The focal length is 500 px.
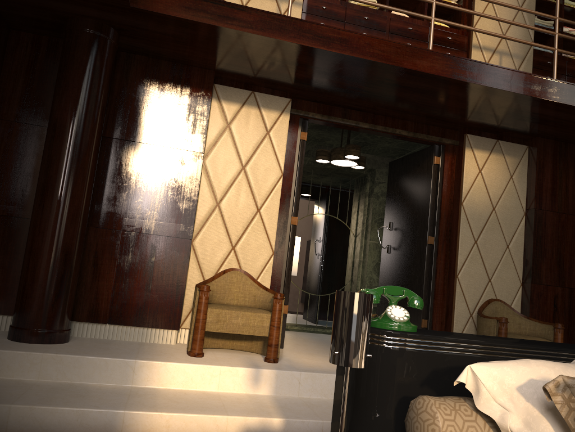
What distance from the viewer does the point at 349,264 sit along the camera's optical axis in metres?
5.78

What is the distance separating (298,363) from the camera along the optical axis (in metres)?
3.12

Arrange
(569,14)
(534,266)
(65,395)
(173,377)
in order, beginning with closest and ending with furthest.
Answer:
(65,395) < (173,377) < (534,266) < (569,14)

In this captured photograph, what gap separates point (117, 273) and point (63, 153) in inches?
33.2

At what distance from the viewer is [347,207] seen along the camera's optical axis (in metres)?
5.84

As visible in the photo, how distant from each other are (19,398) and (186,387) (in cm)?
81

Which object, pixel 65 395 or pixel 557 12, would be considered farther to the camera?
pixel 557 12

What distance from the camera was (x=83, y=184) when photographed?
2.96m

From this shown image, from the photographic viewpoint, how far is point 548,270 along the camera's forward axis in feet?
13.3

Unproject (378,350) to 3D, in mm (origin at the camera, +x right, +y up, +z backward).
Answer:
(259, -381, -1416)

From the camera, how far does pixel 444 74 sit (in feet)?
10.7

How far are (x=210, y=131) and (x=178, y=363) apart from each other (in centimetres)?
168

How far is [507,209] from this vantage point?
412 cm

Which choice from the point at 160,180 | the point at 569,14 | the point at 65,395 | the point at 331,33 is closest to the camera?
the point at 65,395

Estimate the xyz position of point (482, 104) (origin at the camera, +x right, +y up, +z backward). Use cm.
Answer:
(142, 81, -364)

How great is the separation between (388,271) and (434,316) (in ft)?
2.44

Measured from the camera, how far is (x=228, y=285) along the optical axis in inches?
133

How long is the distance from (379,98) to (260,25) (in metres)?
1.16

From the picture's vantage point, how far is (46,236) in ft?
9.30

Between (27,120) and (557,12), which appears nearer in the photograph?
(27,120)

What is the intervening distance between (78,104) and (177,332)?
61.9 inches

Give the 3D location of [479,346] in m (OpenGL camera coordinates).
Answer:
(0.57, -0.38, -1.46)
